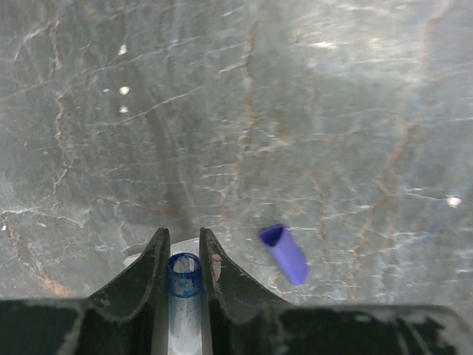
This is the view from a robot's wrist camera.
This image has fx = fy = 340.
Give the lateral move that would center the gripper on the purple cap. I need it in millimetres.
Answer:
right 40 millimeters
